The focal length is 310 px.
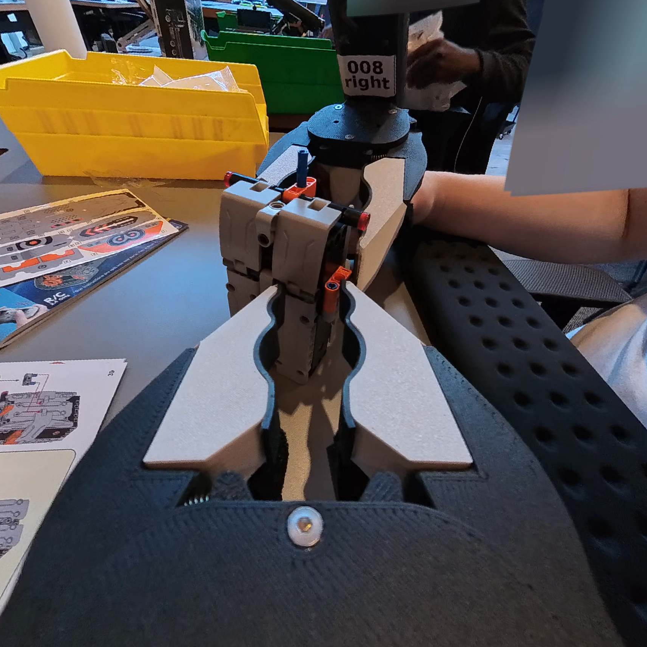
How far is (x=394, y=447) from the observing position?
0.067 m

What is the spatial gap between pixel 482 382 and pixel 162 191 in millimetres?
397

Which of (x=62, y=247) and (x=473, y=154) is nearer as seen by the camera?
(x=62, y=247)

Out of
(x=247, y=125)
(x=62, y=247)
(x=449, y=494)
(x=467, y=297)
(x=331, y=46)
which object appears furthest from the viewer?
(x=331, y=46)

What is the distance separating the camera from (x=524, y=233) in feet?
0.966

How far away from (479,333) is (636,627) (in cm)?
14.7

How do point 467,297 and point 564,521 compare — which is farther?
point 467,297

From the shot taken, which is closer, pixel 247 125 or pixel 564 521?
pixel 564 521

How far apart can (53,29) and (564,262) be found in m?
0.942

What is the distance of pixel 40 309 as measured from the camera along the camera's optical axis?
0.713 ft

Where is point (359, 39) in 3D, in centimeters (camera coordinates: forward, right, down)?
(18.2, 2.2, -17.4)

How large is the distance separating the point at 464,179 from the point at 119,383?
32.1cm

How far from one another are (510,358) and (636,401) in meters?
0.094

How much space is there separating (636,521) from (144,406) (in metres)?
0.215

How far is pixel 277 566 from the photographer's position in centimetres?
4.7

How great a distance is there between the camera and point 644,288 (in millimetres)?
1554

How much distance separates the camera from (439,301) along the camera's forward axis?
24.5cm

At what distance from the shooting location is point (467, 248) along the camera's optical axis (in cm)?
29.9

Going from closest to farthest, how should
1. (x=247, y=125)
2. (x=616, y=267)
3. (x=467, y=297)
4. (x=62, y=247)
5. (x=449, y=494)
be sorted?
(x=449, y=494) < (x=467, y=297) < (x=62, y=247) < (x=247, y=125) < (x=616, y=267)

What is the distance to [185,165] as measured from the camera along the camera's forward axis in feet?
1.239

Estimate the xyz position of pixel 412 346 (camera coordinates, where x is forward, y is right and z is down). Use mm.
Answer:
(95, 27, 7)

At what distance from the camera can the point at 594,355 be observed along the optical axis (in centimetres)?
27.0

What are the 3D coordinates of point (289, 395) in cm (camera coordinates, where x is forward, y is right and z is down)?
(19.7, -2.2, 4.6)
